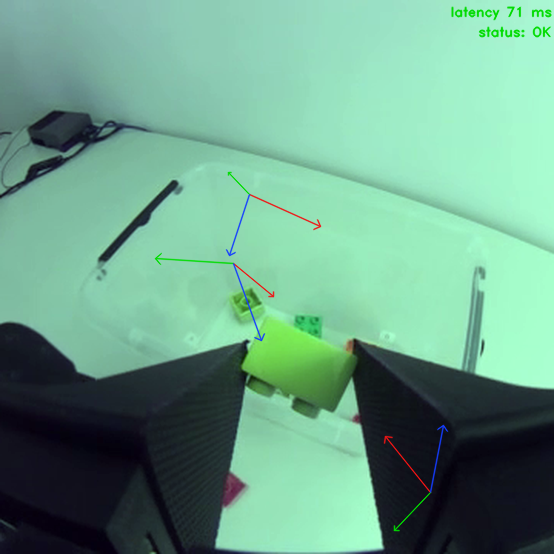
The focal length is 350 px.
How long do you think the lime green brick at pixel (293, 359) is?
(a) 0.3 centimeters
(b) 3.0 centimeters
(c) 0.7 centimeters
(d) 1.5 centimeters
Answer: (b) 3.0 centimeters
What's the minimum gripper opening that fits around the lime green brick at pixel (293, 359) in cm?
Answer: 1.9 centimeters
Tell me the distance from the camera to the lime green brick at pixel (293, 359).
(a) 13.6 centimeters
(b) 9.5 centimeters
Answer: (b) 9.5 centimeters
